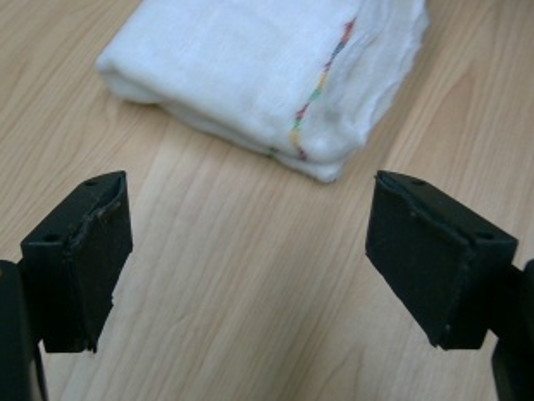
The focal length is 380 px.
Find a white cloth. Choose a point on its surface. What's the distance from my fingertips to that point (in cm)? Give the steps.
Where the fingertips would meet: pixel (242, 190), depth ≈ 10.8 cm
White cloth: pixel (278, 73), depth ≈ 16.5 cm
Forward = object depth - fingertip depth = 16.5 - 10.8 = 5.7 cm
Right of the fingertips ≈ 1.8 cm
Down from the fingertips ≈ -5.4 cm
Straight-line distance = √(forward² + right² + down²) = √(5.7² + 1.8² + (-5.4)²) = 8.1 cm
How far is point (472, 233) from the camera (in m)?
0.070
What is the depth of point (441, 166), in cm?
16.3
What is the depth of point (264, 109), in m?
0.160
